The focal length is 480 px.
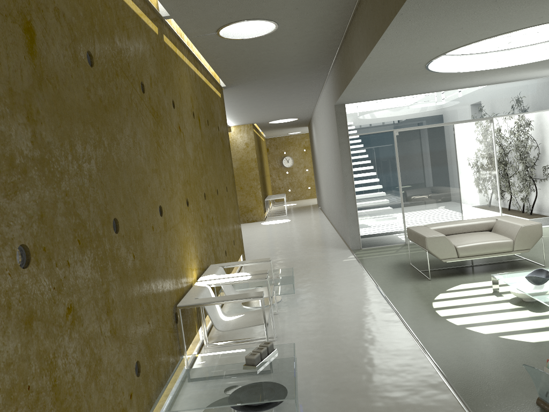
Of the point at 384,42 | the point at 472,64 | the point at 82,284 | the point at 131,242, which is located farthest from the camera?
the point at 472,64

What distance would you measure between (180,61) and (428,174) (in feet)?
17.1

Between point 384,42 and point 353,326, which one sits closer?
point 384,42

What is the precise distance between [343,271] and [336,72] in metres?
3.23

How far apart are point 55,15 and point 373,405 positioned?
3.04 meters

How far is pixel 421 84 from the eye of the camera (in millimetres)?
7468

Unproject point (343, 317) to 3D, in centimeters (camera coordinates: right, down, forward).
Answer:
(74, 120, 511)

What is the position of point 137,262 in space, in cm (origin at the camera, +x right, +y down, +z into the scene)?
(-92, 37, 318)

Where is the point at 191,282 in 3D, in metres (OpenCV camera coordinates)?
(-0.81, 0.75, 4.63)

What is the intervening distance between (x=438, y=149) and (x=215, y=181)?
4.31m

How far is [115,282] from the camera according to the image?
2.76 metres

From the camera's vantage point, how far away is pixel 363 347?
4.24m

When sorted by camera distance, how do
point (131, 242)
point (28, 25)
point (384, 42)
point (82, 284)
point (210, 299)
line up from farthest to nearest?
point (384, 42)
point (210, 299)
point (131, 242)
point (82, 284)
point (28, 25)

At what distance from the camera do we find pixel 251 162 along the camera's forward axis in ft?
52.4

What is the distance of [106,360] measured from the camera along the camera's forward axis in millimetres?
2519

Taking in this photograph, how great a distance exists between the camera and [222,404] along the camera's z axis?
2.88 metres

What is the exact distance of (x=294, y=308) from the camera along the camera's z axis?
223 inches

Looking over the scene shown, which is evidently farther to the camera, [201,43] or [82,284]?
[201,43]

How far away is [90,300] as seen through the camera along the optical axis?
242 centimetres

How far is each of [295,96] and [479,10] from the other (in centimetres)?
754

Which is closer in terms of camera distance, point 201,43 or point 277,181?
point 201,43

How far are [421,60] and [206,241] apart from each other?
3.28m

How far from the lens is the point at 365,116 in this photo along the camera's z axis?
870 cm
